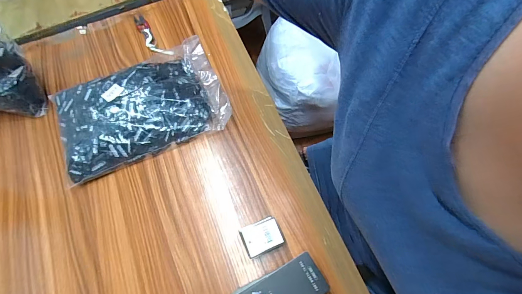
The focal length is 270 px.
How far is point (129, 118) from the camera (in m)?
0.433
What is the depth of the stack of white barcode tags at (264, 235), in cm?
38.9
